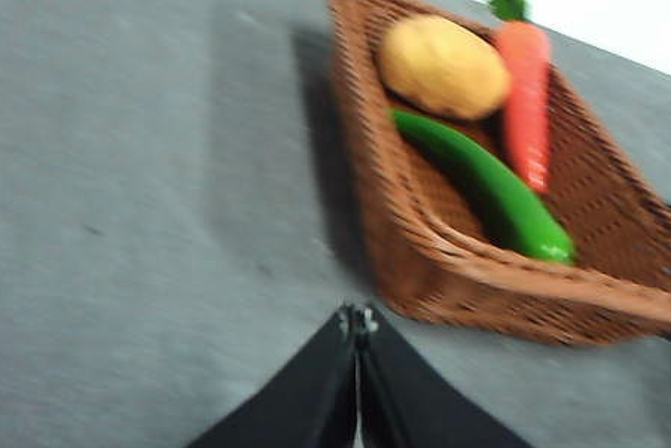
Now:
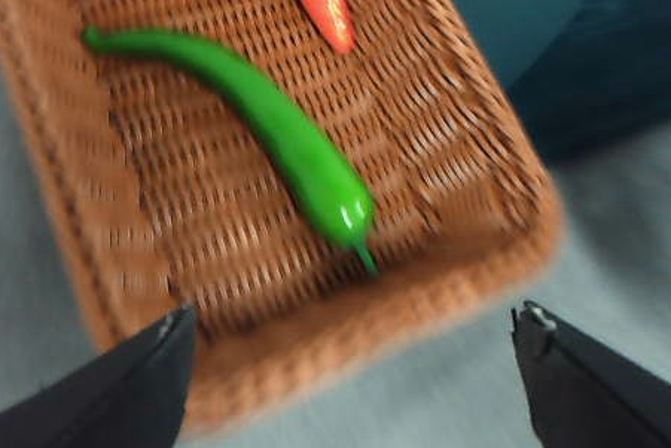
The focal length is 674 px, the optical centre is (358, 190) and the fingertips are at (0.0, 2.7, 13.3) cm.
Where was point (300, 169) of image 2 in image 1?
[515, 215]
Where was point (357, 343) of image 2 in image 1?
[565, 282]
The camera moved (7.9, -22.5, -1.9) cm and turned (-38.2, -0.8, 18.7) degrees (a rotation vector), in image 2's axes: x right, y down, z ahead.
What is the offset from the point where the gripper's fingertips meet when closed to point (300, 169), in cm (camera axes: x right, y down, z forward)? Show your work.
In image 1: (515, 215)
Lens distortion: small
Without the rotation = (515, 215) rotated by (38.2, 0.8, -18.7) degrees = (479, -370)
Disparity in y = -370 − 169 = -539 px
Pixels from centre = -370 − 190 = -560 px
Depth = (focal length × move down − pixels from centre × move ahead) / disparity = (674 × (-22.5) − (-560) × (-1.9)) / (-539) = (-15165 − 1064) / (-539) = -16229 / (-539) = 30.1 cm
Right of the camera = (x − centre x) × depth / focal length = (300 − 358) × 30.1 / 674 = -2.6 cm
Down from the camera = (y − centre y) × depth / focal length = (169 − 190) × 30.1 / 674 = -0.9 cm
From the fingertips = (right, down, depth) − fingertips = (-2.6, -0.9, 30.1) − (0.0, 2.7, 13.3) = (-2.6, -3.6, 16.8) cm
Would the fingertips close on that exact spot? no
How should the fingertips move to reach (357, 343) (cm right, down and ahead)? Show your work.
In image 1: (565, 282)
Lens distortion: small
Without the rotation = (565, 282) rotated by (38.2, 0.8, -18.7) degrees = (553, -294)
Disparity in y = -294 − 343 = -637 px
Pixels from centre = -294 − 190 = -484 px
Depth = (focal length × move down − pixels from centre × move ahead) / disparity = (674 × (-22.5) − (-484) × (-1.9)) / (-637) = (-15165 − 919.6) / (-637) = -16084.6 / (-637) = 25.3 cm
Right of the camera = (x − centre x) × depth / focal length = (357 − 358) × 25.3 / 674 = 0.0 cm
Down from the camera = (y − centre y) × depth / focal length = (343 − 190) × 25.3 / 674 = 5.7 cm
From the fingertips = (right, down, depth) − fingertips = (0.0, 5.7, 25.3) − (0.0, 2.7, 13.3) = (0.0, 3.0, 12.0) cm
Would the fingertips close on that exact spot? no
